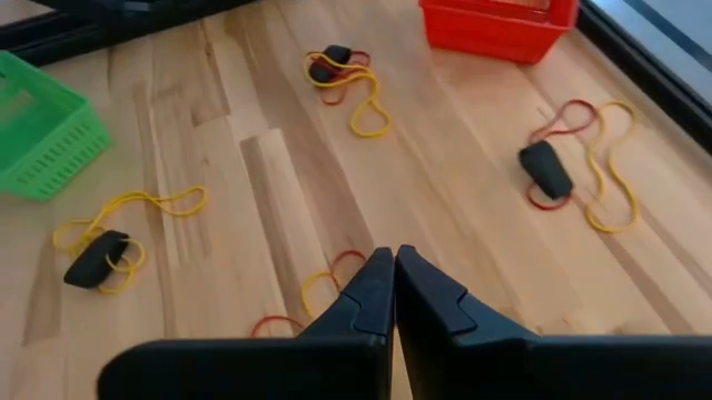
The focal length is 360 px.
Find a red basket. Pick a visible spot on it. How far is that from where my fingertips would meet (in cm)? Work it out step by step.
Where the fingertips would meet: at (397, 261), depth ~ 10.9 cm
Red basket: at (510, 29), depth ~ 35.8 cm
Ahead = object depth - fingertip depth = 35.8 - 10.9 = 24.9 cm
Right of the fingertips ~ 13.7 cm
Down from the fingertips ~ -18.9 cm
Total distance = sqrt(ahead**2 + right**2 + down**2) = sqrt(24.9**2 + 13.7**2 + (-18.9)**2) = 34.1 cm
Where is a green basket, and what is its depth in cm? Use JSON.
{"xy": [56, 138], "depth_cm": 32.7}
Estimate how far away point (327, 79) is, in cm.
39.2
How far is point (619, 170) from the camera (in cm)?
33.0
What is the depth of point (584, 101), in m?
0.365
